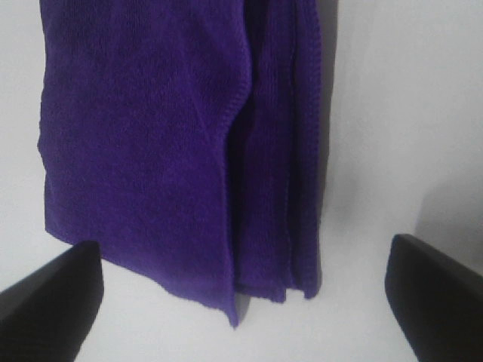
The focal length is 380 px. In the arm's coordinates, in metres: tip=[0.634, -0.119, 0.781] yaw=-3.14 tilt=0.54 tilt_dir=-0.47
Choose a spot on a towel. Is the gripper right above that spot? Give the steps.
Towel: pixel (174, 136)
Going straight down, the gripper lands at: (284, 234)
Error right in the picture ≈ -0.058 m
Error up in the picture ≈ 0.038 m
Picture right, in the arm's axes = (cos(yaw), sin(yaw)) = (cos(-3.14), sin(-3.14)) = (-1.000, -0.002)
Picture up, in the arm's axes = (-sin(yaw), cos(yaw)) = (0.002, -1.000)
Move = error right * picture right + error up * picture up = -0.058 * (-1.000, -0.002) + 0.038 * (0.002, -1.000) = (0.058, -0.038) m
Goal = tip + move = (0.634, -0.119) + (0.058, -0.038) = (0.692, -0.157) m
Length of the move = sqrt(0.058^2 + (-0.038)^2) = 0.069 m
Lined up (within 0.02 m)? 0.069 >= 0.02, so no
